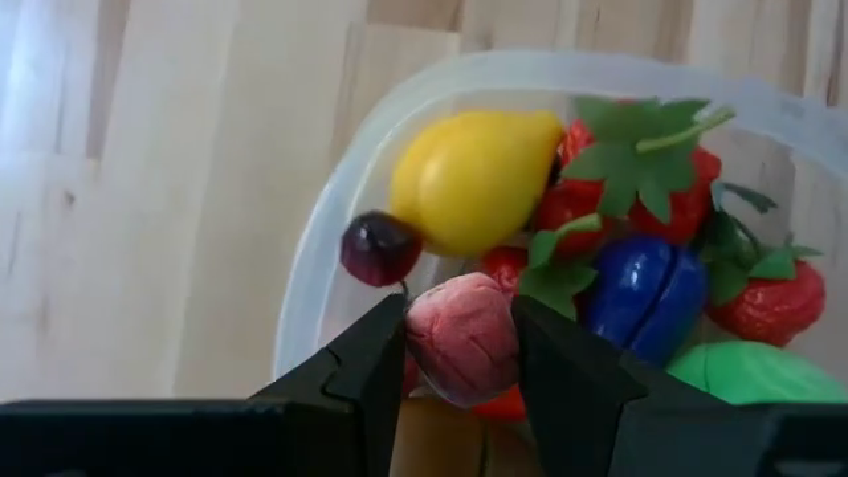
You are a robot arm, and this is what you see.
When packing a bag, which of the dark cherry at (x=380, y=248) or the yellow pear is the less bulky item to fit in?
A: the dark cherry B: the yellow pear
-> A
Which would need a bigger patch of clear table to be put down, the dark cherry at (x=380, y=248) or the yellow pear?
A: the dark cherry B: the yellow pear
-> B
